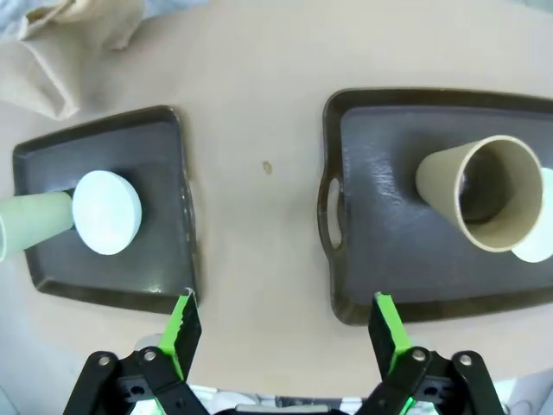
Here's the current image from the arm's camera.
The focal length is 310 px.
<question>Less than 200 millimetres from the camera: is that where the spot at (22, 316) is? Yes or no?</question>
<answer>no</answer>
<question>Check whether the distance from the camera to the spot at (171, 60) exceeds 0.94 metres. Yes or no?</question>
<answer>no</answer>
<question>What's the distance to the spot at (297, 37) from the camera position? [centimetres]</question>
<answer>around 34.7 centimetres</answer>
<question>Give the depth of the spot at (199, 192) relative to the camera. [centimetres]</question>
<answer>around 40.6 centimetres</answer>
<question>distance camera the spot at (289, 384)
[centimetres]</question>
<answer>around 44.1 centimetres</answer>
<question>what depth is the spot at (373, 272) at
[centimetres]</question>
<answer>around 38.2 centimetres</answer>
